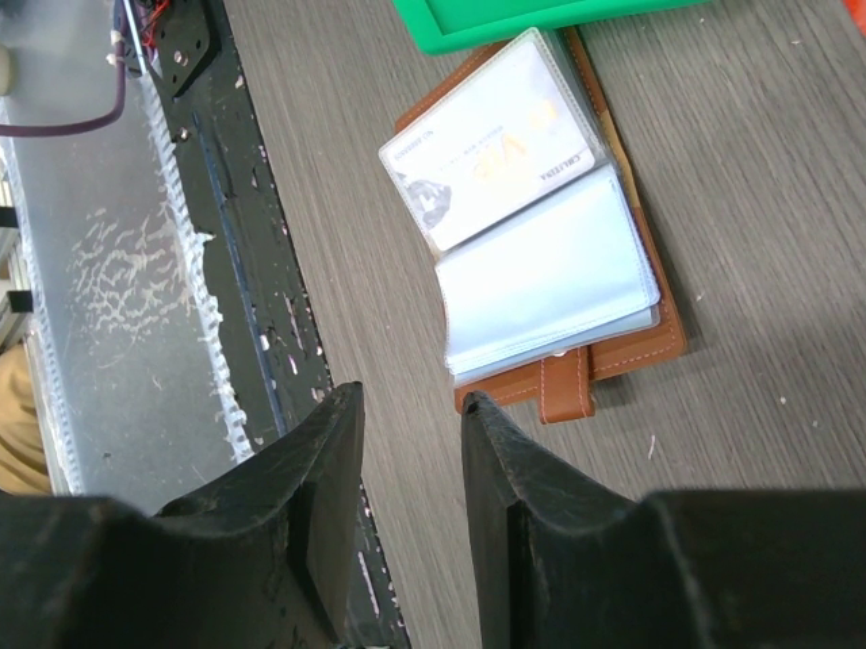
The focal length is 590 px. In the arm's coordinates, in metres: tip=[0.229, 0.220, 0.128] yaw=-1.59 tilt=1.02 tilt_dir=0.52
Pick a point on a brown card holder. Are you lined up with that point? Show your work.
Brown card holder: at (554, 379)
Where the gripper would land if lowered straight down: (575, 368)
Gap right in the image ~ -0.008 m
Gap up in the image ~ -0.005 m
Image right, in the arm's axes = (cos(yaw), sin(yaw)) = (cos(-1.59), sin(-1.59)) = (-0.019, -1.000)
Image up, in the arm's axes = (-sin(yaw), cos(yaw)) = (1.000, -0.019)
Move = gap right * image right + gap up * image up = -0.008 * (-0.019, -1.000) + (-0.005) * (1.000, -0.019) = (-0.005, 0.008) m
Goal = tip + move = (0.229, 0.220) + (-0.005, 0.008) = (0.224, 0.228) m
Length of the move = sqrt((-0.005)**2 + 0.008**2) = 0.009 m
Lined up (within 0.02 m)? 0.009 < 0.02, so yes
